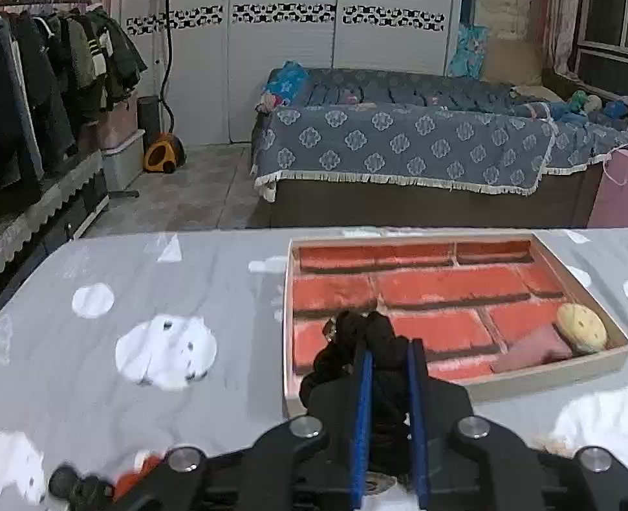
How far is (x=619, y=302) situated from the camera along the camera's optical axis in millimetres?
384

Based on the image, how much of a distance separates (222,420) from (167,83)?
3.482 meters

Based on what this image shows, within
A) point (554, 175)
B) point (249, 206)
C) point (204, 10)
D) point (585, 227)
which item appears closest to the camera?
point (554, 175)

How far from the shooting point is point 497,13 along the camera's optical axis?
2.932 m

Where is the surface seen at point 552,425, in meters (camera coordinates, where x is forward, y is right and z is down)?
(0.268, 0.192, 0.146)

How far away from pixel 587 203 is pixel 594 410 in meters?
1.879

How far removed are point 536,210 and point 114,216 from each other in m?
2.443

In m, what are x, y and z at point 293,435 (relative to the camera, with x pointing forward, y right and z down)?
(0.073, -0.005, 0.035)

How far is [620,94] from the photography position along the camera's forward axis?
86.71 inches

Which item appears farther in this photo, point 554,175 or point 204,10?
point 204,10

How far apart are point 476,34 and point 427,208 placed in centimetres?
243.2

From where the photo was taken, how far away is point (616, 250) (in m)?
0.485

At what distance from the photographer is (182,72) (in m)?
3.094

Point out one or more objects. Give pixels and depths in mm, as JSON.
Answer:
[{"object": "black scrunchie", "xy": [389, 352], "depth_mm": 114}]

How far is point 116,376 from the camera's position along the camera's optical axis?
0.333 m

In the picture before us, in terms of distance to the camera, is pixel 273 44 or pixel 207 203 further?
pixel 273 44

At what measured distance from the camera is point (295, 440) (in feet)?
0.237

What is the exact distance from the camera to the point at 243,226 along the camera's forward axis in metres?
2.198
